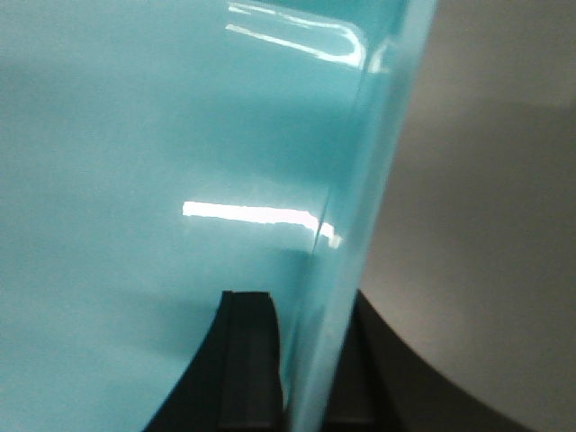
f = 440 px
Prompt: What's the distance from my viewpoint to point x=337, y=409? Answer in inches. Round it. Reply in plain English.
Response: Point x=337, y=409 appears at a camera distance of 3 in.

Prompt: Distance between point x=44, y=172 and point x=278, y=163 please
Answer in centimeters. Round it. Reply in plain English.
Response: The estimated distance from point x=278, y=163 to point x=44, y=172 is 9 cm.

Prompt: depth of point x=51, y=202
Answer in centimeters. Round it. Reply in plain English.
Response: Point x=51, y=202 is at a depth of 18 cm.

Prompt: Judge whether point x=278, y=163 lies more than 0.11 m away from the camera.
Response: Yes.

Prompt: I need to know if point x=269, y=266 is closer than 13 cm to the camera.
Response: No.

